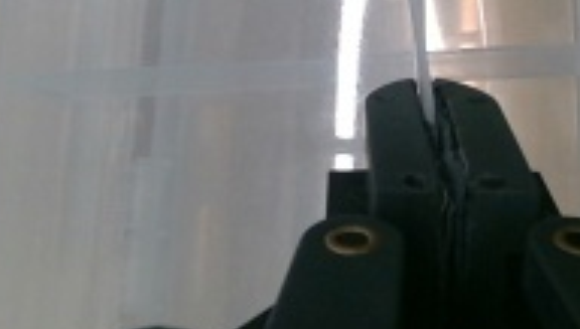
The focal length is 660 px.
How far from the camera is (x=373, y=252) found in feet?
0.24

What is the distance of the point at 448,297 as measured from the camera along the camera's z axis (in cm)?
8.3

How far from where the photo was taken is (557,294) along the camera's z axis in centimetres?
6.4

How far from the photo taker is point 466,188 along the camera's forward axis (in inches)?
3.20

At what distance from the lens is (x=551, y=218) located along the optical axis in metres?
0.08

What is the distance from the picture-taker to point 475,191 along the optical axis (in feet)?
0.26

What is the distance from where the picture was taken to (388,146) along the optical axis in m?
0.09

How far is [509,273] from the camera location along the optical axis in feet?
0.26

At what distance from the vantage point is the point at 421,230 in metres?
0.08

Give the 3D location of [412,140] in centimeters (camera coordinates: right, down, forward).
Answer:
(1.8, -0.4, 9.4)
